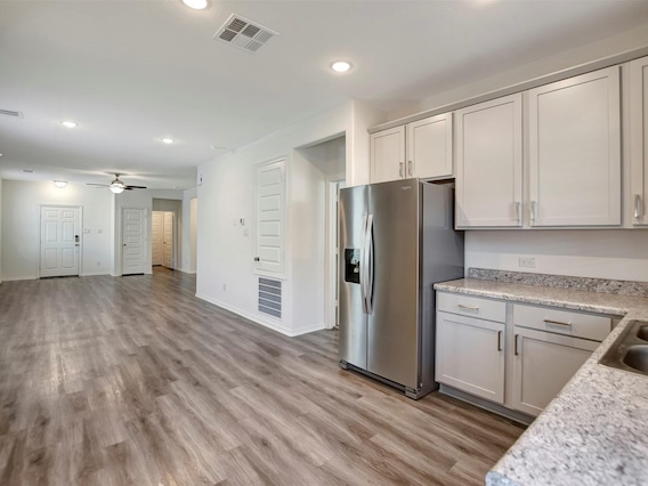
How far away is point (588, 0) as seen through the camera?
200 cm

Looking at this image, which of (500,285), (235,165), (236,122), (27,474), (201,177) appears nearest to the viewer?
(27,474)

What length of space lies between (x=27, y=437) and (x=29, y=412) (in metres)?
0.39

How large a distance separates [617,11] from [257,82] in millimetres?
2713

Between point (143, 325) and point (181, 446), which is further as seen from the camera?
point (143, 325)

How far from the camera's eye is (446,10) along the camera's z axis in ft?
6.93

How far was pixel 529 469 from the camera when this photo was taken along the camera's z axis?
23.5 inches

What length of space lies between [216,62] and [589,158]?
9.44ft

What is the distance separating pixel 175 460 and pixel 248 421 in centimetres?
54

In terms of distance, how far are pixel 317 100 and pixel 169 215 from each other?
11.0 meters

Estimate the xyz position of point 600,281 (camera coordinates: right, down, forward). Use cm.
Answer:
(204, 28, 242)

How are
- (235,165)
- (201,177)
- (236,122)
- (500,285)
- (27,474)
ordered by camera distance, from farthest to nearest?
1. (201,177)
2. (235,165)
3. (236,122)
4. (500,285)
5. (27,474)

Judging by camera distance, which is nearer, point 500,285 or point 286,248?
point 500,285

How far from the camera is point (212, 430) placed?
7.66ft

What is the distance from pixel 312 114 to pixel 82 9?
2287mm

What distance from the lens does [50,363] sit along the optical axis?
3.52 metres

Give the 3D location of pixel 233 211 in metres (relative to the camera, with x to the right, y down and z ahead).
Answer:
(-1.55, -0.54, 5.78)

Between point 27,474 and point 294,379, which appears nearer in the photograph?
point 27,474

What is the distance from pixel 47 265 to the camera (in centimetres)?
953

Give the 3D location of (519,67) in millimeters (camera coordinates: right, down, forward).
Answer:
(1669, -1492, 2820)

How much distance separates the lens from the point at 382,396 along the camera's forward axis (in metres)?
2.79

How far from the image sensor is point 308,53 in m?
2.63

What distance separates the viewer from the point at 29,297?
6.93 meters
